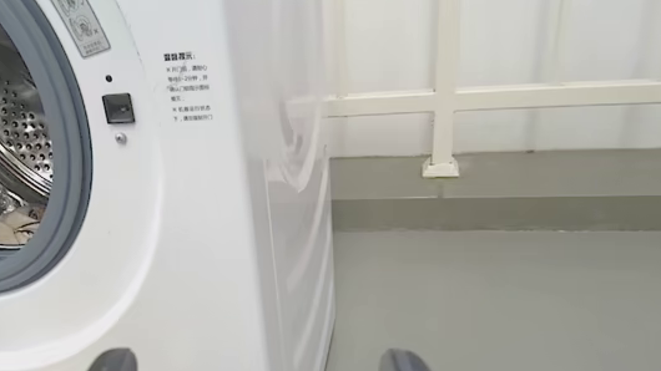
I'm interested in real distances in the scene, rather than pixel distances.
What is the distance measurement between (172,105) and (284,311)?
8.70 inches

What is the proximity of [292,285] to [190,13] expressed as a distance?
0.27m

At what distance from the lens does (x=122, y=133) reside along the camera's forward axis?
1.417 ft

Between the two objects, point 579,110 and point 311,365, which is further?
point 579,110

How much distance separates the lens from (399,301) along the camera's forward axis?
0.98m

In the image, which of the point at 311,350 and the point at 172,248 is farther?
the point at 311,350

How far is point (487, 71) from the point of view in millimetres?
1211

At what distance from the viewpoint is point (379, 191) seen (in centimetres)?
121.3

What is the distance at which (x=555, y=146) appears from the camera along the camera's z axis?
134.4cm

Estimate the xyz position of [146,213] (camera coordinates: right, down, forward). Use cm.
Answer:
(-13.9, 2.0, 45.4)

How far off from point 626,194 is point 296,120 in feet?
2.59

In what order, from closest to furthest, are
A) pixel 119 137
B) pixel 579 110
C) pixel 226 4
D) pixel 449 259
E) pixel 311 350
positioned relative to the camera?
pixel 226 4 < pixel 119 137 < pixel 311 350 < pixel 449 259 < pixel 579 110

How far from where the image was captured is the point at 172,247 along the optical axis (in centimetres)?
44.4

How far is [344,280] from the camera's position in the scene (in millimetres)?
1048

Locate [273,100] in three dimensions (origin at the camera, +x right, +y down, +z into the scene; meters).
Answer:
(-0.045, -0.065, 0.489)

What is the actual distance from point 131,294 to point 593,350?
0.64 m

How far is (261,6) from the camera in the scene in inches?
17.95

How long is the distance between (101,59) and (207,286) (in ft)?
0.59

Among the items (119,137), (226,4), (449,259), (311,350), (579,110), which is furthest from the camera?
(579,110)

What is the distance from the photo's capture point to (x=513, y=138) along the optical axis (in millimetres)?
1339

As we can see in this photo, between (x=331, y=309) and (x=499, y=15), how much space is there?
0.63m

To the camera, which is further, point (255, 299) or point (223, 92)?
point (255, 299)

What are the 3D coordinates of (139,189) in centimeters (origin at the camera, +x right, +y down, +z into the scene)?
(-14.3, 0.2, 44.8)
